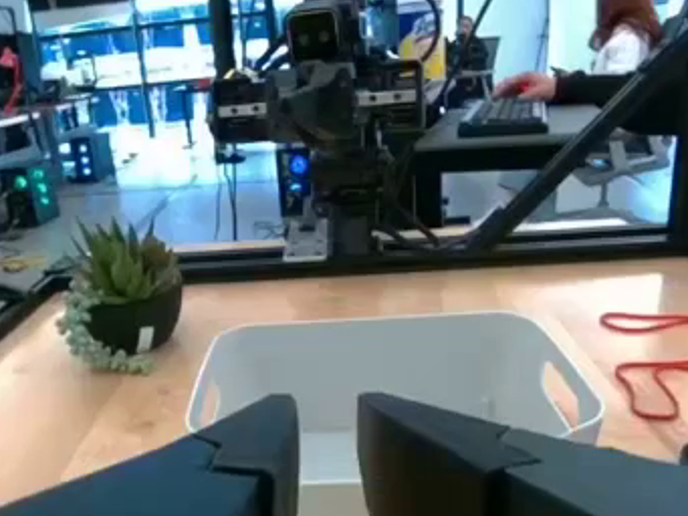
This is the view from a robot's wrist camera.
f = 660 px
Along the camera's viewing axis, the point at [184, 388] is 509 millimeters out.
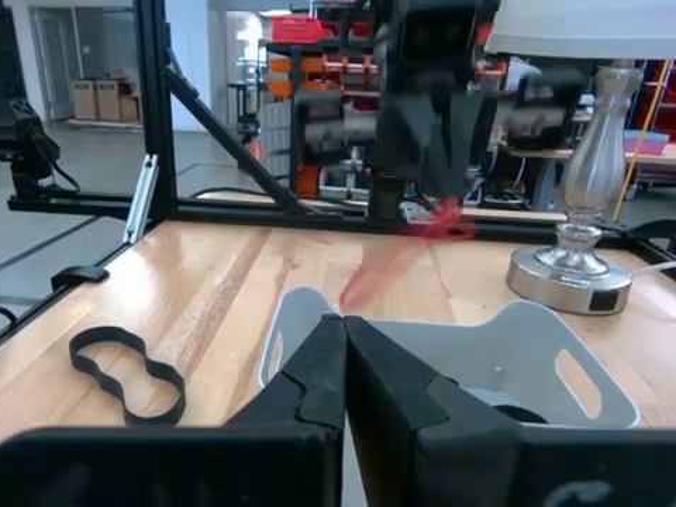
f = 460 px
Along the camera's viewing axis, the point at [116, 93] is 4330 millimeters out.
